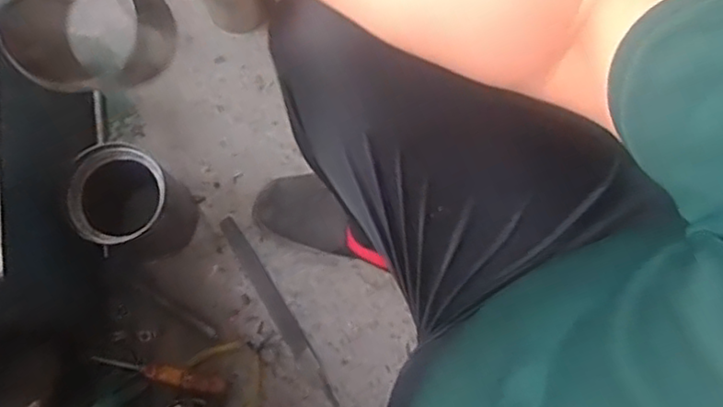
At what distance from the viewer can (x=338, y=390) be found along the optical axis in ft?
2.878

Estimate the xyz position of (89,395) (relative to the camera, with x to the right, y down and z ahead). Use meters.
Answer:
(-0.342, 0.241, 0.825)

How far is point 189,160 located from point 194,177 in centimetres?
2.7

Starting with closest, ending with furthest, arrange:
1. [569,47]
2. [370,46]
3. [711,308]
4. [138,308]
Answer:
[711,308] < [569,47] < [370,46] < [138,308]

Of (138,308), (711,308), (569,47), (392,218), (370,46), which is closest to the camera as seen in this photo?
(711,308)

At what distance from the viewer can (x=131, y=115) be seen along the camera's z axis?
937mm

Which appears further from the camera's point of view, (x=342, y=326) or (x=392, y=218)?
(x=342, y=326)

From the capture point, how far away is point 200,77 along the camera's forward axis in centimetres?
94.3

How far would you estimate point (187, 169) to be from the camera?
3.068ft

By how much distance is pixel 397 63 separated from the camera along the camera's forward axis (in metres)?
0.410

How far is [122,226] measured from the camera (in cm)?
79.4

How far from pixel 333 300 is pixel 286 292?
0.065 metres

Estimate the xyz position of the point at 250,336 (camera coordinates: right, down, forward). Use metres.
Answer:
(-0.150, 0.180, 0.886)

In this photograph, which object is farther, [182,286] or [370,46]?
[182,286]

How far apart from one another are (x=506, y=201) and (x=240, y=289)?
52.2cm

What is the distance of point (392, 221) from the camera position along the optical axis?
49.0cm

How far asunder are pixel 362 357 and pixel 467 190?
482 mm

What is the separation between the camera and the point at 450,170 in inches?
17.97

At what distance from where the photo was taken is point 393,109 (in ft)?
1.407

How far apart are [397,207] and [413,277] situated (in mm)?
70

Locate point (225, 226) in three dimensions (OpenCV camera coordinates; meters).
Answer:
(-0.188, 0.032, 0.907)

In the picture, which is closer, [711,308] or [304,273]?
[711,308]

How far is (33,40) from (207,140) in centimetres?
46.3
